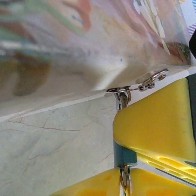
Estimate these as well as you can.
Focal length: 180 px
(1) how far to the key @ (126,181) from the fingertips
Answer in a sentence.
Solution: The Euclidean distance from the gripper fingertips to the key @ (126,181) is 0.003 m.
